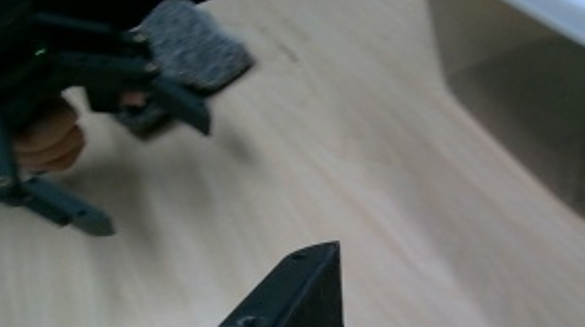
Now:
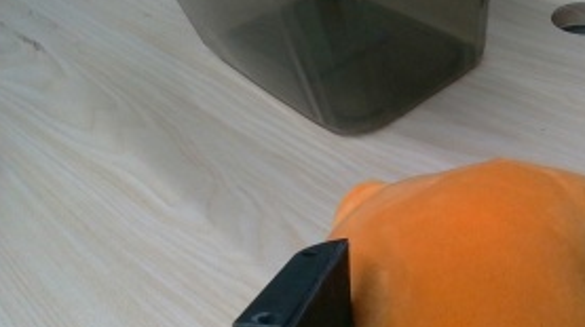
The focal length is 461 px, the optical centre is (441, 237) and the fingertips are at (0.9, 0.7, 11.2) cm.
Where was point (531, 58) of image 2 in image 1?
out of view
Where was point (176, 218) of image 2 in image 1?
[427, 274]
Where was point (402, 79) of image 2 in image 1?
out of view
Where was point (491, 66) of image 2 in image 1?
out of view
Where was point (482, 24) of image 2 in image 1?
out of view
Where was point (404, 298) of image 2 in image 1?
out of view
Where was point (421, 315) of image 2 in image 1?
out of view
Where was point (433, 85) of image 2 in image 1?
out of view
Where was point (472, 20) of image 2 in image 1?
out of view
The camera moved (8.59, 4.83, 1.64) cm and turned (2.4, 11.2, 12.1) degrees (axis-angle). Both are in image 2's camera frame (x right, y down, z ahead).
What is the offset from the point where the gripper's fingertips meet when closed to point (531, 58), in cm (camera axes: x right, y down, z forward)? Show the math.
Match in image 1: out of view, so can't triangulate
Estimated depth ≈ 30.5 cm
Right of the camera ≈ 6.0 cm
Down from the camera ≈ -12.0 cm
Offset = (right, down, depth) − fingertips = (6.0, -12.0, 30.5) − (0.9, 0.7, 11.2) = (5.1, -12.7, 19.3) cm
Would closing now pinch that exact spot? no
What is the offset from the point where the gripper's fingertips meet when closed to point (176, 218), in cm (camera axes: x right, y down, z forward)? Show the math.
Match in image 1: (427, 274)
Lens distortion: small
With the camera's turn undone = (427, 274) rotated by (-2.4, -11.2, -12.1) degrees = (346, 306)
Parallax in x = 346 − 176 = 170 px
Pixels from centre = 346 − 441 = -95 px
Depth = (focal length × move right − pixels from centre × move ahead) / parallax = (461 × 8.59 − (-95) × 1.64) / 170 = (3959.99 − (-155.8)) / 170 = 4115.79 / 170 = 24.2 cm
Right of the camera = (x − centre x) × depth / focal length = (176 − 441) × 24.2 / 461 = -13.9 cm
Down from the camera = (y − centre y) × depth / focal length = (218 − 237) × 24.2 / 461 = -1.0 cm
Offset = (right, down, depth) − fingertips = (-13.9, -1.0, 24.2) − (0.9, 0.7, 11.2) = (-14.8, -1.7, 13.0) cm
Would closing now pinch that exact spot? no
